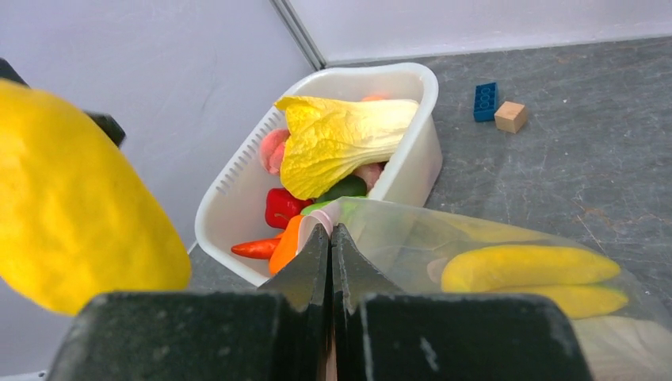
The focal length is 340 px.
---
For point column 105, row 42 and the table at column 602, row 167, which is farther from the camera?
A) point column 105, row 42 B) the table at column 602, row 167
A
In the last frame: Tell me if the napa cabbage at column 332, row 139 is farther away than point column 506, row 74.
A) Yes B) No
B
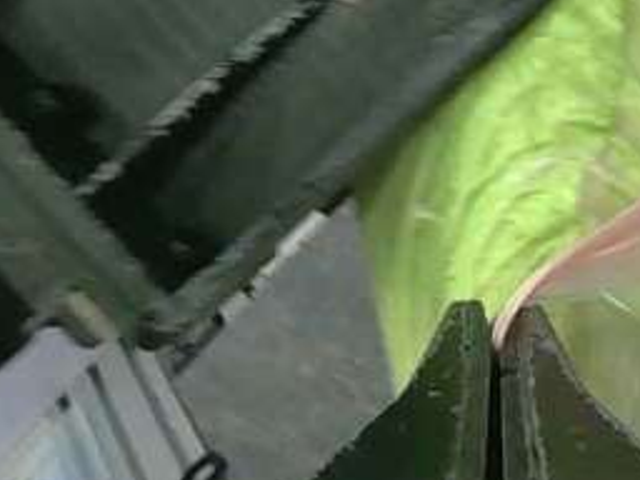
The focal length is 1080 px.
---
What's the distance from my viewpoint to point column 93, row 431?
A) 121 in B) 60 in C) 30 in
C
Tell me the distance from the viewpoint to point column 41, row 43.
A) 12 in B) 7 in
B
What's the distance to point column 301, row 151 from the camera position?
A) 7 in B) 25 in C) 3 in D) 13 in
A
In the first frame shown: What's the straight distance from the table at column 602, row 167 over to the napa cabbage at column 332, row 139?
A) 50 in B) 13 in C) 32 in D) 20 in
B
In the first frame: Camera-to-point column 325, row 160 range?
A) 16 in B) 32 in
A
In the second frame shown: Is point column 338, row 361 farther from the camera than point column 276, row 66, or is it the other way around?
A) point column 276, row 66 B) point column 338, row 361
B
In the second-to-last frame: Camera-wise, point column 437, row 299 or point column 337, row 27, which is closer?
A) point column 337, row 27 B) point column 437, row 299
B
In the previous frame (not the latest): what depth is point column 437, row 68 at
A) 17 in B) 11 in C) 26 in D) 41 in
C
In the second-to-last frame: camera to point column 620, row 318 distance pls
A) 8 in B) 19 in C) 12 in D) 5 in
C
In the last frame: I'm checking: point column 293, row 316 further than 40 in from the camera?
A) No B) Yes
A
